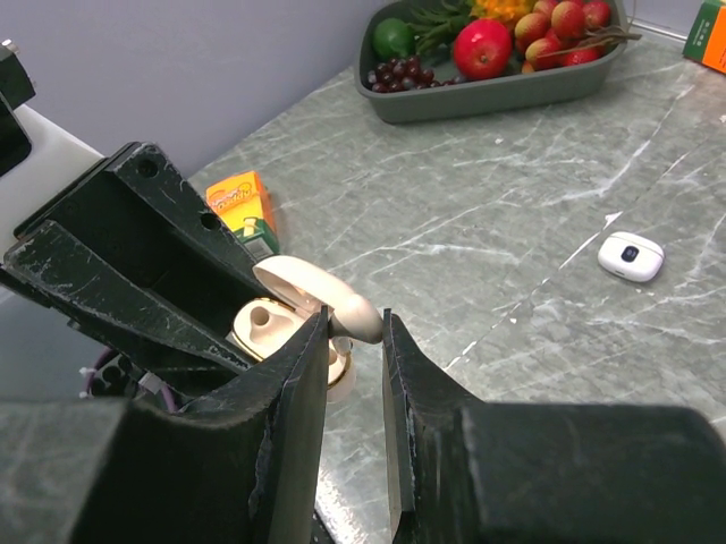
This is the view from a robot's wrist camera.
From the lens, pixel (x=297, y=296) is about 17.9 cm away.
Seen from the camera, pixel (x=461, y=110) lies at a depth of 59.9 cm.
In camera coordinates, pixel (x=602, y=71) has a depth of 53.7 cm.
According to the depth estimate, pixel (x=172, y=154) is 70.0 cm from the camera.
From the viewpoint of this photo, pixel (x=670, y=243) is 44.3 cm away.
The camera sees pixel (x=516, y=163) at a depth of 55.0 cm.
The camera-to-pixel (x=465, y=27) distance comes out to 61.5 cm.
